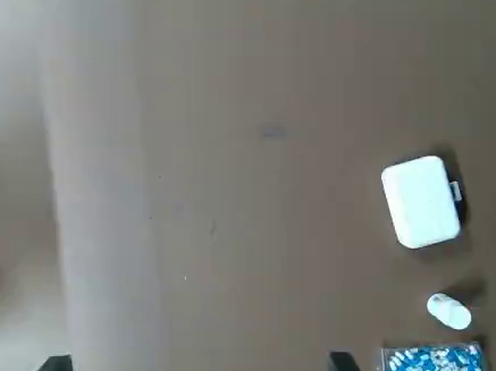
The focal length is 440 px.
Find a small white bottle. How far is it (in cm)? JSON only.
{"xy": [443, 306], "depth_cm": 54.8}
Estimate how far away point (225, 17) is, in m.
0.582
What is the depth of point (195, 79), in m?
0.587
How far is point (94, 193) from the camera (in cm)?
59.7
